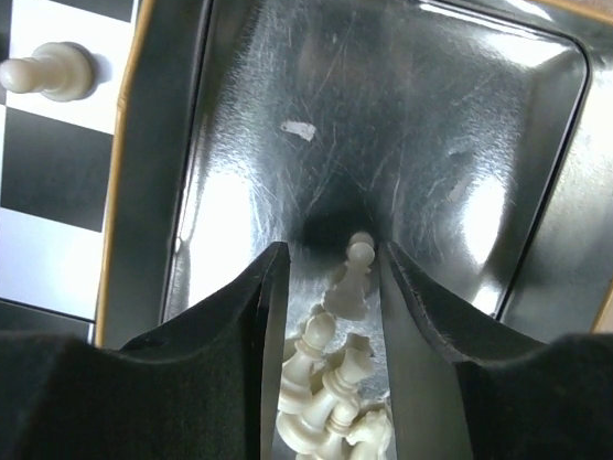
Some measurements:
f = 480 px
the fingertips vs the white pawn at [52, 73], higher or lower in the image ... Lower.
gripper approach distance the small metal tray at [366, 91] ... 3.6 cm.
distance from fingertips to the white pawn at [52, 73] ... 9.1 cm.
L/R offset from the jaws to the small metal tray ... Right 1.0 cm.
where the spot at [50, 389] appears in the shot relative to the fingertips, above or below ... Below.
